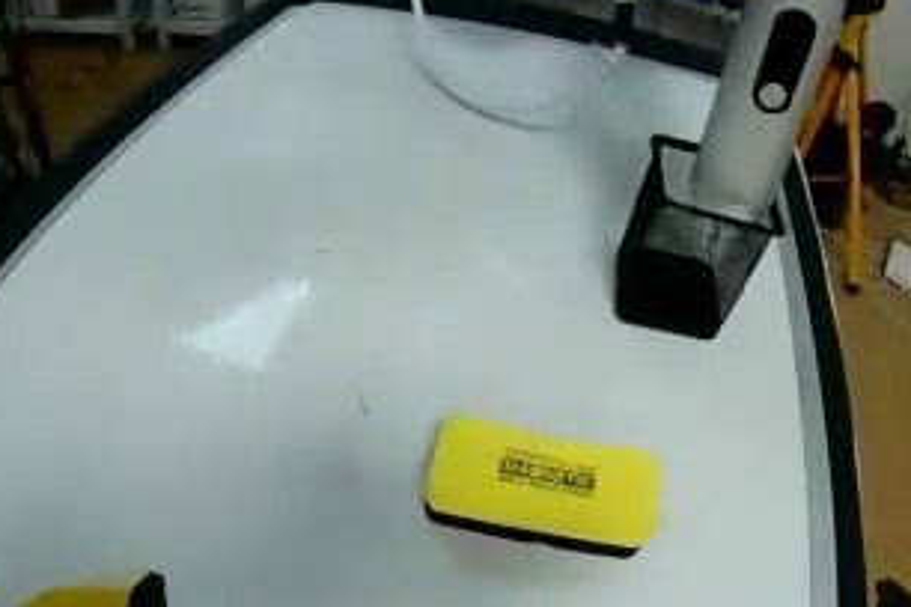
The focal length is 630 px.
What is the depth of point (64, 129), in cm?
174.8
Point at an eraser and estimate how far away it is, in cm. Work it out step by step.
Location: (543, 489)
Endpoints: (430, 465), (658, 507)
Apparent span = √((658 - 430)² + (507 - 465)²) = 232 px
Physical span ≈ 11.0 cm
Distance from the camera = focal length · physical span / apparent span = 630 · 11.0 / 232 = 29.9 cm
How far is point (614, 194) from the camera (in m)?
0.49
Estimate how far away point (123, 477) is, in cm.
27.6
